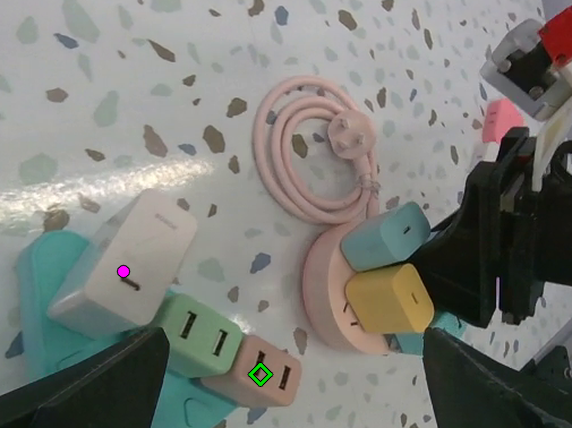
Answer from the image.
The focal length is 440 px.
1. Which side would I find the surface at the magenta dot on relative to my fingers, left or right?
Left.
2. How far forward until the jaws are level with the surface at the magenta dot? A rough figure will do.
About 1 inch.
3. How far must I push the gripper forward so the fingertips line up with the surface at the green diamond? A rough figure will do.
About 1 inch.
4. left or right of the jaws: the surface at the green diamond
Left.
